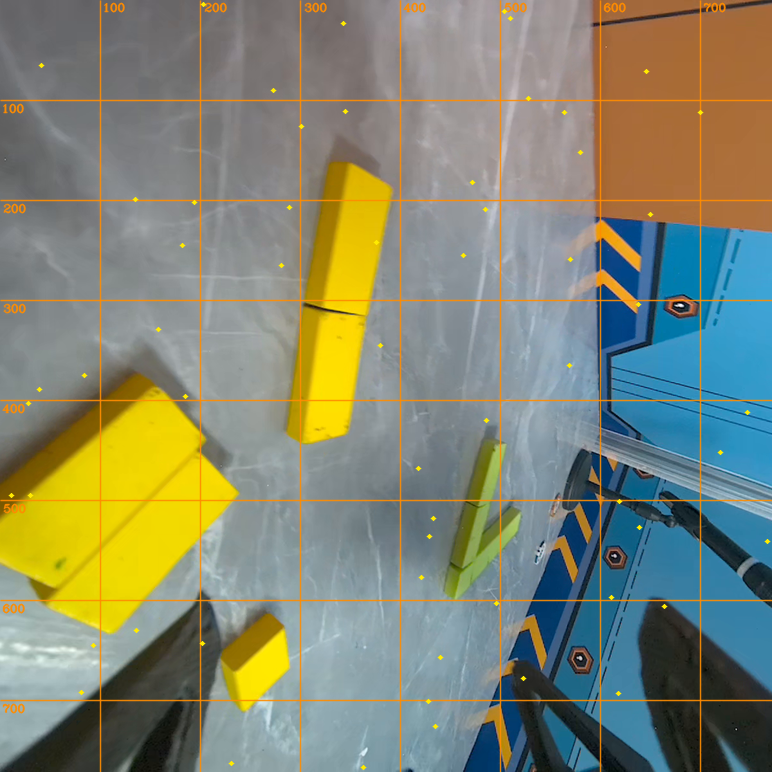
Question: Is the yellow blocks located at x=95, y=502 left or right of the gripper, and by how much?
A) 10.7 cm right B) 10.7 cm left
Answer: B

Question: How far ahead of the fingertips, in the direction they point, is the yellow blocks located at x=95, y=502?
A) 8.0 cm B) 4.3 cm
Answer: B

